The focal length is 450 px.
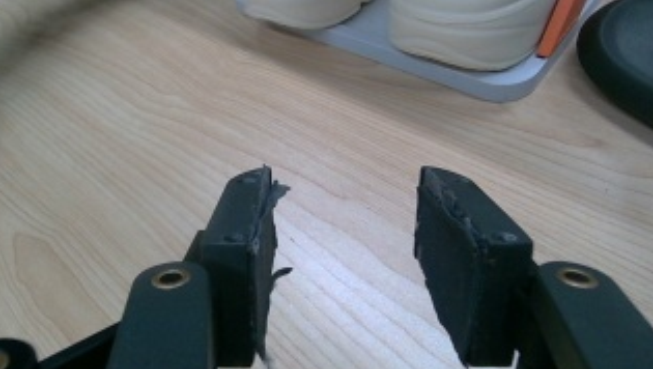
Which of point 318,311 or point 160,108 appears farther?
point 160,108

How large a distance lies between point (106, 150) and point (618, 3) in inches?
12.31

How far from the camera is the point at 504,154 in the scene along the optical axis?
23.1 centimetres

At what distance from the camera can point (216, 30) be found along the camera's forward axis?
13.60 inches

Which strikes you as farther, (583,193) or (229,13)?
(229,13)

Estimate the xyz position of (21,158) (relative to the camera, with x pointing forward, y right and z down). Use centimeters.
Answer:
(29.7, -20.7, -1.8)

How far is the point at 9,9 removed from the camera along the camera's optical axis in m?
0.437

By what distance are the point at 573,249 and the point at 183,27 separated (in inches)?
12.29

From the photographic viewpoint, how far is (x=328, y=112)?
0.270 metres

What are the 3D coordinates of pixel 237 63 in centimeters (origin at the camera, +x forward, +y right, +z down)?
(31.5, -6.3, -8.6)

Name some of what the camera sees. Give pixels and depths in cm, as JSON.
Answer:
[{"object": "table", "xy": [81, 189], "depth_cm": 26.9}]

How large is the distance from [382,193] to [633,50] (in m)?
0.144

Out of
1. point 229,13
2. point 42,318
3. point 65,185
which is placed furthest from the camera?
point 229,13

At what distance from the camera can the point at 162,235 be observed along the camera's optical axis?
0.782 ft

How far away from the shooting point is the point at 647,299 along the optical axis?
0.589 ft

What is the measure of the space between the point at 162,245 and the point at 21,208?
0.355ft

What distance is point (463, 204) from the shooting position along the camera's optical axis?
8.6 cm

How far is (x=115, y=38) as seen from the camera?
0.366 m
